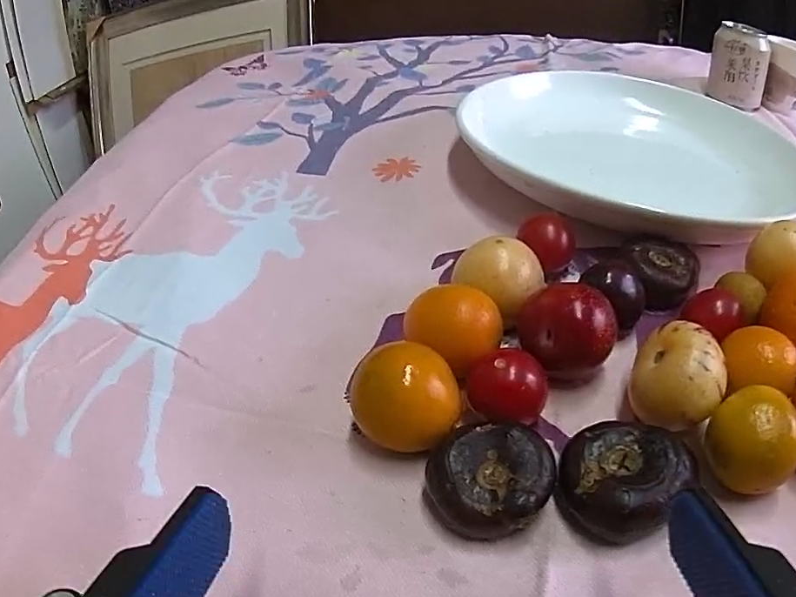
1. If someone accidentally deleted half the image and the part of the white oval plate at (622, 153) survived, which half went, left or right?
left
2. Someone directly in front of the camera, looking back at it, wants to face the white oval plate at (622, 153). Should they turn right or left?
left
